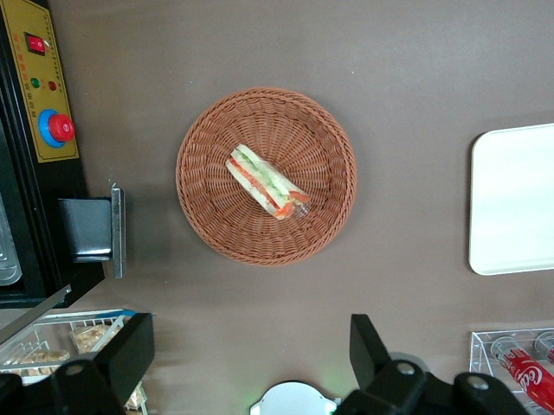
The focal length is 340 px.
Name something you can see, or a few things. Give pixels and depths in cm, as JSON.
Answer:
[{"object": "sandwich", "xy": [267, 181], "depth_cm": 50.1}, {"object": "round reddish-brown basket", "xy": [217, 234], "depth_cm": 59.0}, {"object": "cream tray", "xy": [515, 199], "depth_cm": 58.9}]

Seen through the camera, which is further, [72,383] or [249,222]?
[249,222]

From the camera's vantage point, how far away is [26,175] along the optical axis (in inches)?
18.37

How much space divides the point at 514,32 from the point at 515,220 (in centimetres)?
31.2

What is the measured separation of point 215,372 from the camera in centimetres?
72.2

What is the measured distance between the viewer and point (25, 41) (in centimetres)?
47.3

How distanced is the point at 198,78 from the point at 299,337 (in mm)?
530

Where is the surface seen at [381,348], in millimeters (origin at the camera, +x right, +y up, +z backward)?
(36, -48, -118)

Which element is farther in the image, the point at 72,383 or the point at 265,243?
the point at 265,243

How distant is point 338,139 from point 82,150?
0.45 meters

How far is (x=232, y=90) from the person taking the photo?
56.1 centimetres

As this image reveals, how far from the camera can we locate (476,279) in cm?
63.8

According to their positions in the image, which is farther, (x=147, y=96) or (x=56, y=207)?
(x=147, y=96)

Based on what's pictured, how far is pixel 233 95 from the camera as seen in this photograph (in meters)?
0.51

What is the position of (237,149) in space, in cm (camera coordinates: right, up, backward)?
(-6.8, 10.3, -55.0)

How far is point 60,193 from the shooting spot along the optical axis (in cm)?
53.3

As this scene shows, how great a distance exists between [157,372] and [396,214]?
0.60 m

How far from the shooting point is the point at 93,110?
0.58m
